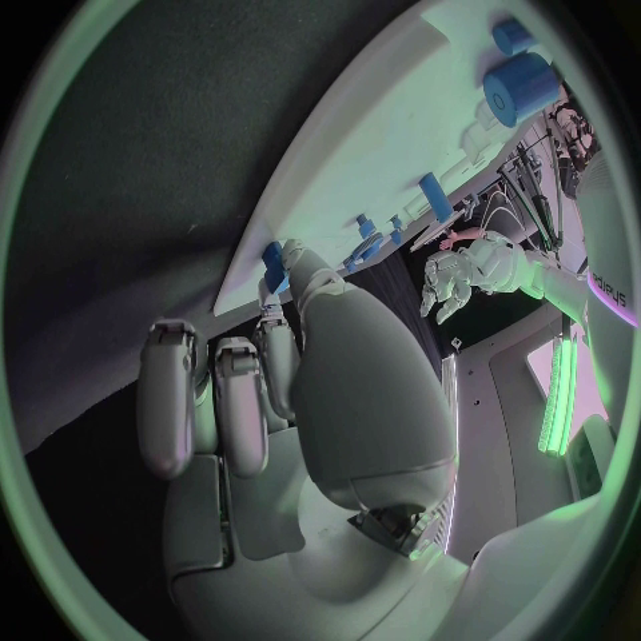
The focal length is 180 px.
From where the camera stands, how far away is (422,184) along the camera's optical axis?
0.121 metres

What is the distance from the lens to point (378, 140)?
6.3cm

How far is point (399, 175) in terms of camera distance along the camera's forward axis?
0.102 m

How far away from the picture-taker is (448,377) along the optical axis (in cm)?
209.4

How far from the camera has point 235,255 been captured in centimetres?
11.2

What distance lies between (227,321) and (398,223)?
270 mm

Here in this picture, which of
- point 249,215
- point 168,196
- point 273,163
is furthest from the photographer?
point 249,215

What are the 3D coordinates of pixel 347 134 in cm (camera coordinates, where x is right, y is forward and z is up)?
(1.2, 5.5, 5.8)

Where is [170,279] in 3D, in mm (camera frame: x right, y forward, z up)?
(-90, 88, 20)

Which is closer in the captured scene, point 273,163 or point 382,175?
point 273,163

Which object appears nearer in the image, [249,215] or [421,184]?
[249,215]

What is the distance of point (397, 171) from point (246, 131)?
94mm

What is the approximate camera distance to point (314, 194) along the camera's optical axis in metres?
0.081

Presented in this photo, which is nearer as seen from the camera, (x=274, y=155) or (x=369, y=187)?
(x=274, y=155)

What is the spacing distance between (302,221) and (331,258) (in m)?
0.145

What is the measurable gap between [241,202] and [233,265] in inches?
1.84

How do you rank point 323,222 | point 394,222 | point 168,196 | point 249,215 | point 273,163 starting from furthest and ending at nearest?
1. point 394,222
2. point 323,222
3. point 249,215
4. point 273,163
5. point 168,196

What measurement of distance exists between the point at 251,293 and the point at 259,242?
0.306ft

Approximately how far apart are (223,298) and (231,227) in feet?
0.241

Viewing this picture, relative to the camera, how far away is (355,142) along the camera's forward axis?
0.060 m

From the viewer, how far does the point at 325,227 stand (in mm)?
127

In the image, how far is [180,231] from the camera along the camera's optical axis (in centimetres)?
6.8

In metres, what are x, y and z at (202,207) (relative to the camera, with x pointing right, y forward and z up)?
(-0.052, 0.066, 0.041)
